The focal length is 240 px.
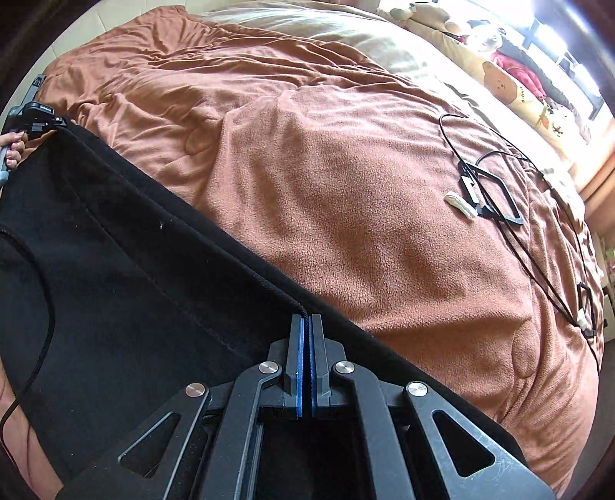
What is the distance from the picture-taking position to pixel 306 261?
5.47 inches

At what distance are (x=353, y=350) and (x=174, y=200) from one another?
14.1 centimetres

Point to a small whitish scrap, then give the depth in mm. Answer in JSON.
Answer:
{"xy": [459, 203], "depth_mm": 159}

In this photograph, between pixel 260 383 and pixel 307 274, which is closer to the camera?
pixel 260 383

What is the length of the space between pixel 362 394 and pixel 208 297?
4.01 inches

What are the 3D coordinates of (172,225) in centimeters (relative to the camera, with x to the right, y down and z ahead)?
(-8.0, -2.2, 13.2)

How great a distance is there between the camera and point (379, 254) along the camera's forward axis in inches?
5.52

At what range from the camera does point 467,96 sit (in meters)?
0.454

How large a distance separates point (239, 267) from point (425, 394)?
10.2cm

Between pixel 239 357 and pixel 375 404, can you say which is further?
pixel 239 357

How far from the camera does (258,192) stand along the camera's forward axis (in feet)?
0.531

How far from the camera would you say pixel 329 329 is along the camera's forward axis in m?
0.117

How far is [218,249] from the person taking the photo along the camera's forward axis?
126 millimetres

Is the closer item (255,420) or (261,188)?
(255,420)

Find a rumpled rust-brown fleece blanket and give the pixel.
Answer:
(346, 215)

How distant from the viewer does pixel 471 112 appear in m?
0.434

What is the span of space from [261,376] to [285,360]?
0.48 inches

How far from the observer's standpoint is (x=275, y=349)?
0.092m

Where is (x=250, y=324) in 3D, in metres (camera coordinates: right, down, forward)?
(-0.029, 0.034, 0.128)

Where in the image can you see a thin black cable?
(511, 230)

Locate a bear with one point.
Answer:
(504, 87)
